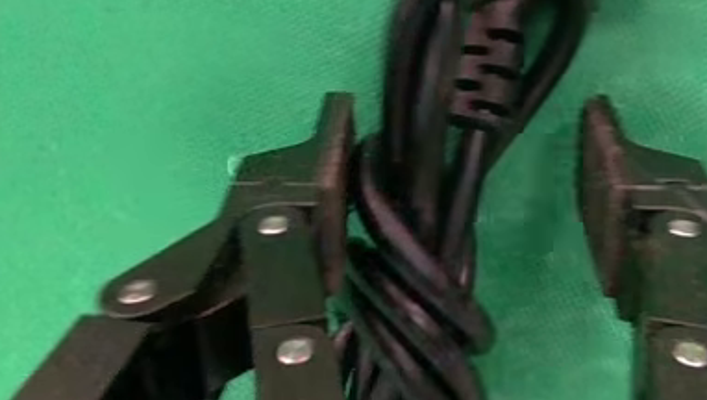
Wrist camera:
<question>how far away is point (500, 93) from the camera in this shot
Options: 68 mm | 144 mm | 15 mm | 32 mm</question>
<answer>144 mm</answer>
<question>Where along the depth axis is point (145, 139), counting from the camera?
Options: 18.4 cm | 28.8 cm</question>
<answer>18.4 cm</answer>
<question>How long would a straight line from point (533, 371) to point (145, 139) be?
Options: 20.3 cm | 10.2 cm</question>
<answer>10.2 cm</answer>
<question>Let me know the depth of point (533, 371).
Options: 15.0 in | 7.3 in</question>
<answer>7.3 in</answer>
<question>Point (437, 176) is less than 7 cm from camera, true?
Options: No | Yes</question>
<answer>No</answer>
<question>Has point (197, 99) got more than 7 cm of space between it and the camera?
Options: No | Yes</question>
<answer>Yes</answer>
